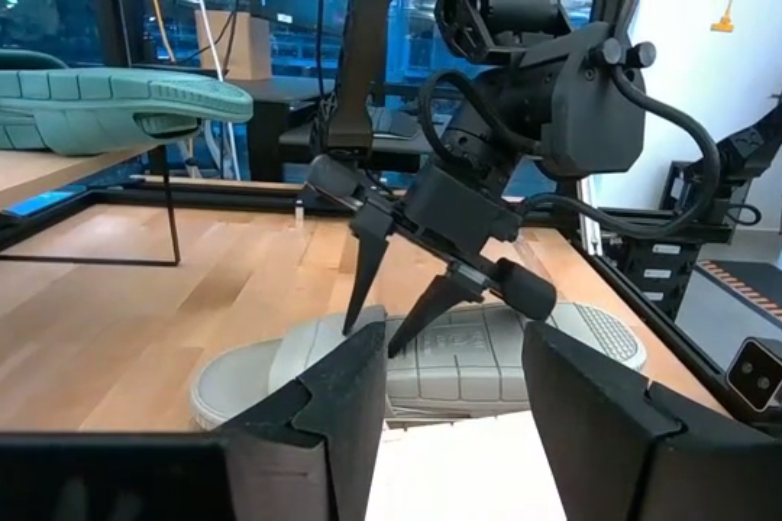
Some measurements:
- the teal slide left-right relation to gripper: left
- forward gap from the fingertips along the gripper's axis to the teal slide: 26.6 cm
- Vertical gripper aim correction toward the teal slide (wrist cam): up
